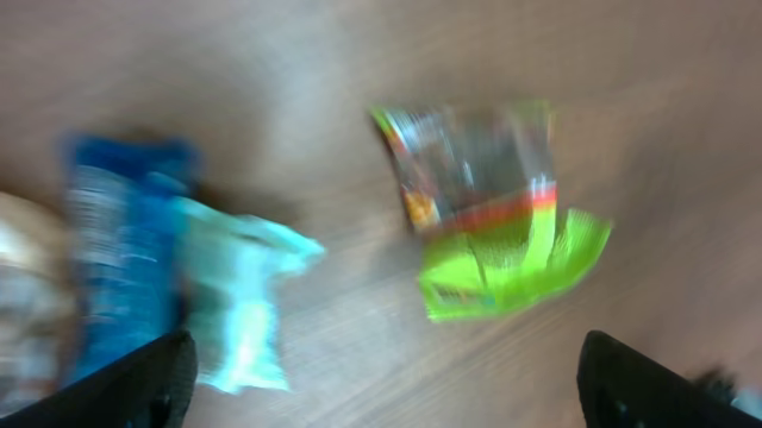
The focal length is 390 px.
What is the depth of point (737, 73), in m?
0.35
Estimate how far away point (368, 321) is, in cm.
29.6
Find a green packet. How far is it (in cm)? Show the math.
Position in the image: (495, 268)
Opposite edges: (422, 289), (606, 239)
Span in pixels = sqrt((606 - 422)^2 + (289 - 239)^2) = 191 px
Actual span ≈ 11.8 cm
Depth = focal length * actual span / span in pixels = 390 * 11.8 / 191 = 24.1 cm
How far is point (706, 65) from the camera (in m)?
0.34
